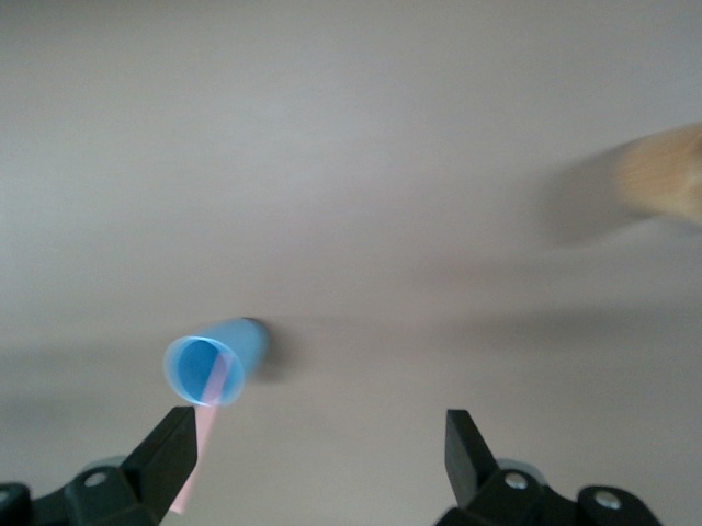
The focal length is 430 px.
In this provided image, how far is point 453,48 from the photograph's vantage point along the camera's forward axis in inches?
17.23

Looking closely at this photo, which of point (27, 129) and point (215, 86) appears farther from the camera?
point (27, 129)

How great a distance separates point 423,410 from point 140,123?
1.637 feet

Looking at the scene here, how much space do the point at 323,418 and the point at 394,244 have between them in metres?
0.248

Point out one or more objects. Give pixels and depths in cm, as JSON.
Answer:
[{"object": "cup", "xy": [214, 363], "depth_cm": 51.0}]

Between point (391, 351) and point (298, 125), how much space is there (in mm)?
288

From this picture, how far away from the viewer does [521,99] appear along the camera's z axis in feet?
1.426

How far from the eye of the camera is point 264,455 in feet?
1.913

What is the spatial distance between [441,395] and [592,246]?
0.241 m

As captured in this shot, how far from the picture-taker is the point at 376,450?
0.547 metres

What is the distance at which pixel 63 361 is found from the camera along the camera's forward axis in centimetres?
61.8

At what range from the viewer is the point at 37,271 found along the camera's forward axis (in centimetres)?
59.6

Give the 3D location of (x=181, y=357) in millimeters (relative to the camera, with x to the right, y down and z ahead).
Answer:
(-188, 102, 462)

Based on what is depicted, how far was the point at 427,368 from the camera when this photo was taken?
1.681 feet

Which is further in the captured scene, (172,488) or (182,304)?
(182,304)

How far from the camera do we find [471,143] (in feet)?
1.484

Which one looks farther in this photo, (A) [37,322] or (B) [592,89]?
(A) [37,322]

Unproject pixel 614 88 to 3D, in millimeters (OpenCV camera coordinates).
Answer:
(258, -175, 416)
